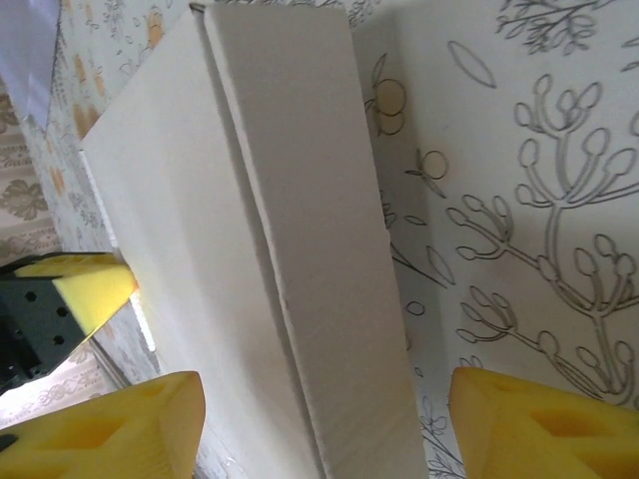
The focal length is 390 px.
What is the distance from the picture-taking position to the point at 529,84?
73 mm

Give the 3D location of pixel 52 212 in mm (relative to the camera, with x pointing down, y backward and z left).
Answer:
(-41, -579, 405)

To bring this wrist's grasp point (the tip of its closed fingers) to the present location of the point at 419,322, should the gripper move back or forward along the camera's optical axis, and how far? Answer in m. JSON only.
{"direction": "forward", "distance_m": 0.018}

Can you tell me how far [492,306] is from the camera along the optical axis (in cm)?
9.3

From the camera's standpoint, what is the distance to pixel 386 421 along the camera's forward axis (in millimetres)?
94

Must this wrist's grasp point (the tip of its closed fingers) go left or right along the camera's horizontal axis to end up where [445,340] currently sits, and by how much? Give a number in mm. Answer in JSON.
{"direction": "right", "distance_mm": 33}

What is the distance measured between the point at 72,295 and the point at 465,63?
0.715 ft

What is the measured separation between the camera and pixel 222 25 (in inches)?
2.39

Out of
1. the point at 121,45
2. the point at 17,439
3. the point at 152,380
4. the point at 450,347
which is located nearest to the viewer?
the point at 17,439

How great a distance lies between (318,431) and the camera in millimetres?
82

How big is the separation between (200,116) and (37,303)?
19.6 centimetres

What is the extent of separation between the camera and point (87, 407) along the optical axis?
72mm

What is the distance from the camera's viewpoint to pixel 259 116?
66mm

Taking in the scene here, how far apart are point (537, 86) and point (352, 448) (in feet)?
0.28

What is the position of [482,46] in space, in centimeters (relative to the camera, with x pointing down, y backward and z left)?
(-3.9, -7.7, -3.2)

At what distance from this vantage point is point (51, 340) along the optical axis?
213mm

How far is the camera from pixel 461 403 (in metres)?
0.09

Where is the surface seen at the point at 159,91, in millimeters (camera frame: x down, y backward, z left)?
(-33, -85, 36)

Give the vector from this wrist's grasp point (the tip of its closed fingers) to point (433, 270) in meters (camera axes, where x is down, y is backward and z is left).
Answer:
(-0.027, -0.010, -0.028)

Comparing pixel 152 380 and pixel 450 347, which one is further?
pixel 450 347

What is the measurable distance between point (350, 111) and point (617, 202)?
5.1 cm

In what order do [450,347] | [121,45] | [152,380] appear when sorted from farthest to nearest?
[121,45] → [450,347] → [152,380]

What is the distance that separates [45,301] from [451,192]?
21.6 cm

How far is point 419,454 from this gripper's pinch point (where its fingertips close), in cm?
3.5

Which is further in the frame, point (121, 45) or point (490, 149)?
point (121, 45)

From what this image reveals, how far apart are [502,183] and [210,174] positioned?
0.200 feet

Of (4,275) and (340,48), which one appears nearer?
(340,48)
